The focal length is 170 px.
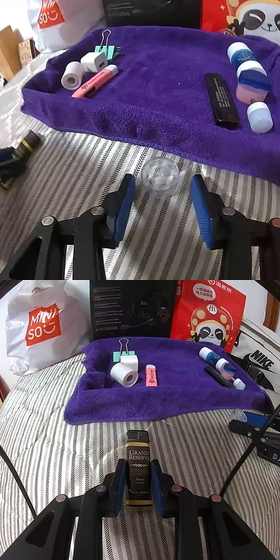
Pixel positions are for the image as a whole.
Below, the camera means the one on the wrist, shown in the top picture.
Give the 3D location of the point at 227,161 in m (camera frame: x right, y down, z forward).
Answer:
(0.064, 0.016, 0.113)

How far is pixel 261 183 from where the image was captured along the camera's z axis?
0.108m

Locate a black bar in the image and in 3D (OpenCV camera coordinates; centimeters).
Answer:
(223,100), at (8.0, -3.9, 14.7)

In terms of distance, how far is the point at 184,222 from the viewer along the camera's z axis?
10.6 cm

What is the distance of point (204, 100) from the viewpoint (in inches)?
6.49

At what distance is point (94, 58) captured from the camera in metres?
0.211

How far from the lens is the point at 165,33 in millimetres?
241

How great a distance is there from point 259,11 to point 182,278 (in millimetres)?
339

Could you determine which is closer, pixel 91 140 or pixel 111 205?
pixel 111 205

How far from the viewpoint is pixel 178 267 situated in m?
0.088

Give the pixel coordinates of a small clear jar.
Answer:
(159, 173)

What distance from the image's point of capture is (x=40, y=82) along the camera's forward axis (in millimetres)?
206

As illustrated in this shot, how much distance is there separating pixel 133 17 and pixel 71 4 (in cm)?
13.9

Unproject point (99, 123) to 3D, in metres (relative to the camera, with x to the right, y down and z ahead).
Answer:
(-0.036, -0.014, 0.144)

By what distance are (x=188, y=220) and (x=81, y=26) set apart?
405 mm

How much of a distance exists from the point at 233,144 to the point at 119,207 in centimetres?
8.0

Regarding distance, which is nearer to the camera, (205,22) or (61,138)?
(61,138)

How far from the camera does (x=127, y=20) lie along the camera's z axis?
29.3 cm
